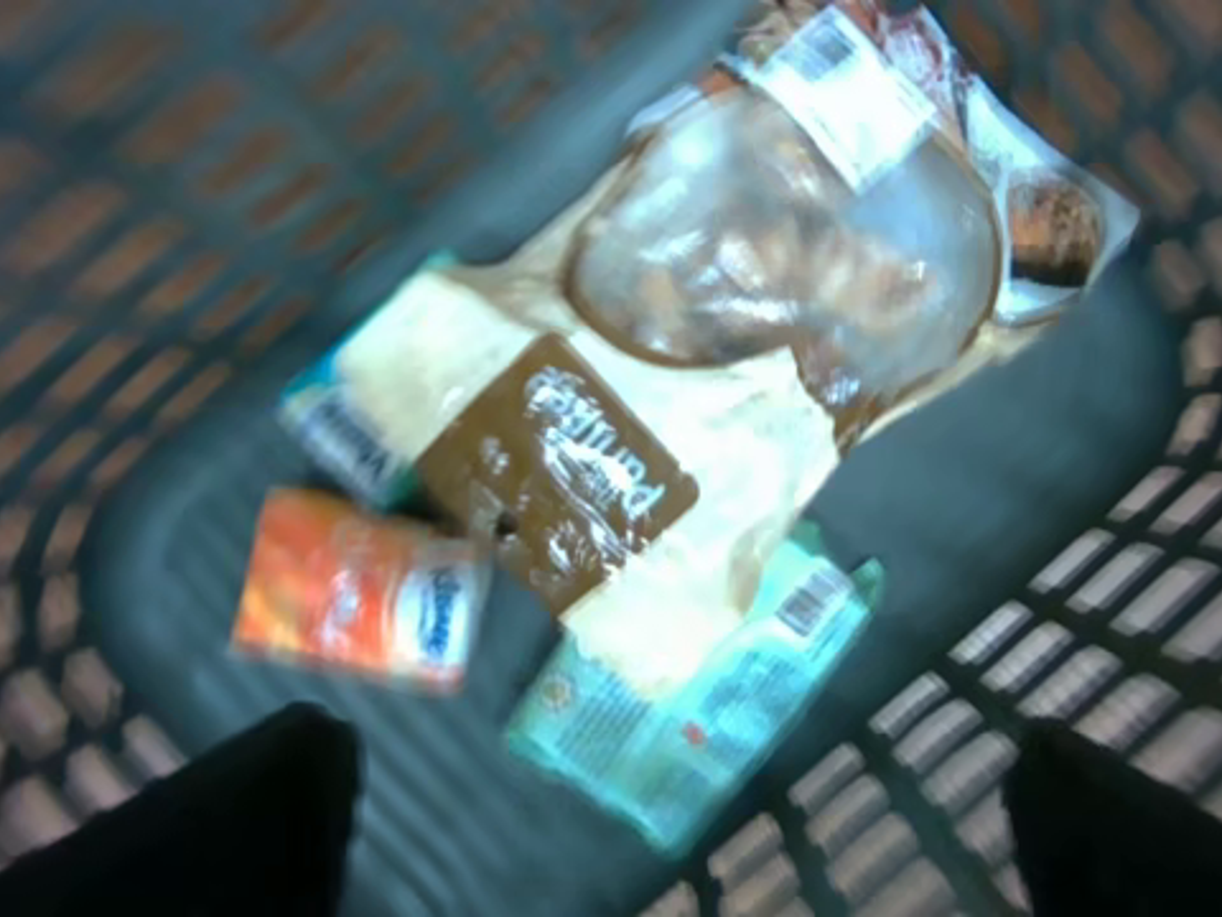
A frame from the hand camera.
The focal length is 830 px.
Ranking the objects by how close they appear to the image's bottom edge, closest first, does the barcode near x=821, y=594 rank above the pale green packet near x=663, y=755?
no
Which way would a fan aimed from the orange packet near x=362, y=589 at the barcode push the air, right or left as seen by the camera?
right
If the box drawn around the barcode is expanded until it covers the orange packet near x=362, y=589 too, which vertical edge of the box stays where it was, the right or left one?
right
